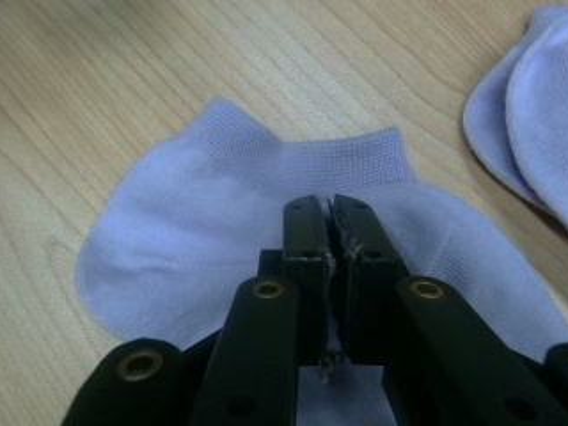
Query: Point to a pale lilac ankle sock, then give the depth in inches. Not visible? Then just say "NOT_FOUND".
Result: <203, 220>, 4.3 inches
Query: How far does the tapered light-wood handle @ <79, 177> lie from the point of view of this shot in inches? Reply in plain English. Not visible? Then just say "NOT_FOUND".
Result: NOT_FOUND
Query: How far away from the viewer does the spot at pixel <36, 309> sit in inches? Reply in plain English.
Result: Estimated at 4.2 inches.
